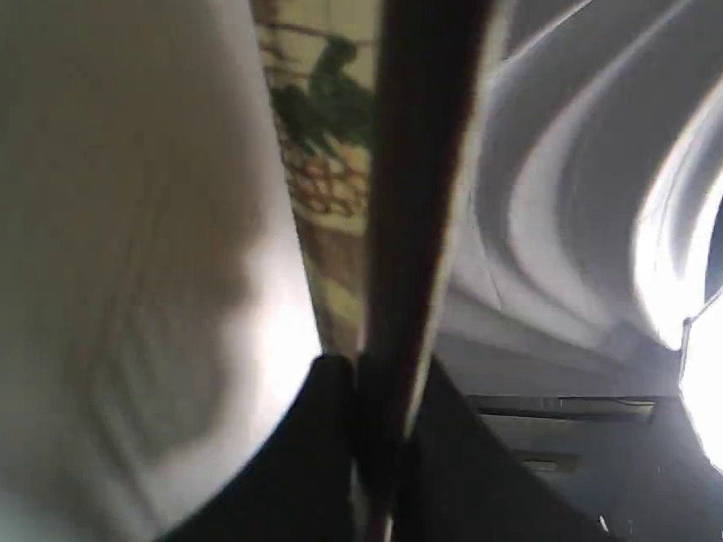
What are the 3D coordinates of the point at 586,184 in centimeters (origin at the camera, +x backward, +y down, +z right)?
(-192.9, -22.2, 57.5)

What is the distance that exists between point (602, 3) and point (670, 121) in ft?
1.32

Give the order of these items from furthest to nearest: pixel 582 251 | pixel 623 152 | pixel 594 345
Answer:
pixel 594 345 → pixel 582 251 → pixel 623 152

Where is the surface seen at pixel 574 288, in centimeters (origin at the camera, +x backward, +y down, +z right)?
(-237.6, 5.4, 66.7)

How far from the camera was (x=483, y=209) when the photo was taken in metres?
2.04

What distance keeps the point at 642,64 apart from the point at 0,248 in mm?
1567

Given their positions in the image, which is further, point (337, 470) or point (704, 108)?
point (704, 108)

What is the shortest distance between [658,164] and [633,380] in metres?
1.35

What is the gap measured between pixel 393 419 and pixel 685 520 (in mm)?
6202

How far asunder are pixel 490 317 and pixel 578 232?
21.20 inches

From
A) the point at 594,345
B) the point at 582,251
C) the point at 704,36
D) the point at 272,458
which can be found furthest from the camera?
the point at 594,345

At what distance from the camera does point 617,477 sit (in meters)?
6.20

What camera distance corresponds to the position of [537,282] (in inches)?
92.73

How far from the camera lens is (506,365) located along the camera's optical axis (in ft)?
9.29

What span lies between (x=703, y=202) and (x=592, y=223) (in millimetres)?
282

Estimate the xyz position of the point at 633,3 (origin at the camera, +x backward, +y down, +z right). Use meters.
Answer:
(-1.416, -0.508, 0.517)

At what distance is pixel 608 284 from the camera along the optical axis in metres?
2.33

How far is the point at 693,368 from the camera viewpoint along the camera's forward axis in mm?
2692

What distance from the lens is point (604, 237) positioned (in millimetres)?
2114

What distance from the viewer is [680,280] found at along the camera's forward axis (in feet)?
7.85

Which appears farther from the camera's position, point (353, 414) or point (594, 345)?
point (594, 345)

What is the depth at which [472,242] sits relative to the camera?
2179 millimetres

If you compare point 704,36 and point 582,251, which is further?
point 582,251
